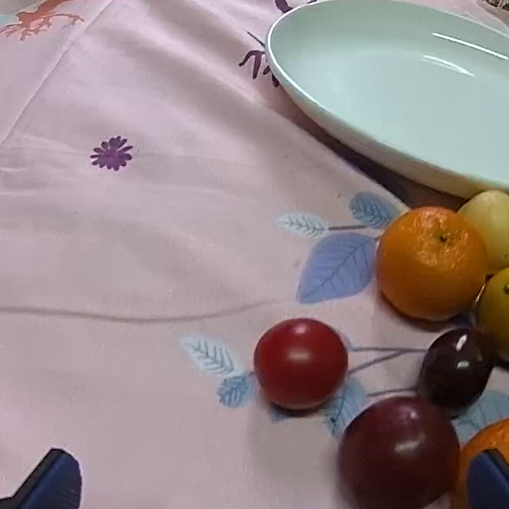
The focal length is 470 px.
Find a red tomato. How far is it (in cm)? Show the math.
Position in the image: (303, 353)
Edge pixels: (254, 364), (347, 364)
Apparent span = 347 - 254 = 93 px
Physical span ≈ 3.2 cm
Depth = focal length × physical span / apparent span = 470 × 3.2 / 93 = 16.2 cm
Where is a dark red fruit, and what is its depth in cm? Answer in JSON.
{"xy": [401, 447], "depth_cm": 13.2}
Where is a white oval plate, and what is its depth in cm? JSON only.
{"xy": [431, 93], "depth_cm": 29.6}
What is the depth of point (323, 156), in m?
0.239
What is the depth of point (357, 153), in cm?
24.8
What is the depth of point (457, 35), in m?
0.337
